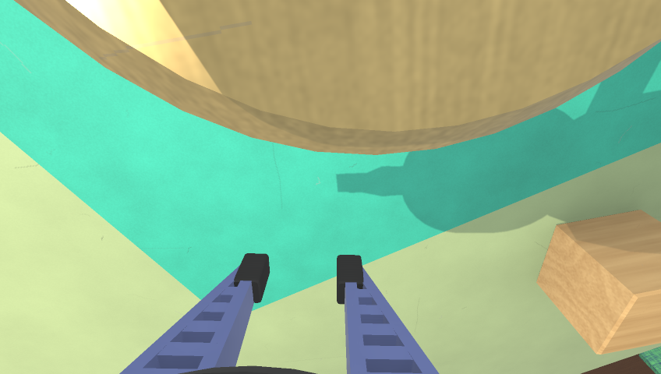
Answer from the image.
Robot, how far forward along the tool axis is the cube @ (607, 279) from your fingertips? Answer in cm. 5.3cm
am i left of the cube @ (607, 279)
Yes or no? yes
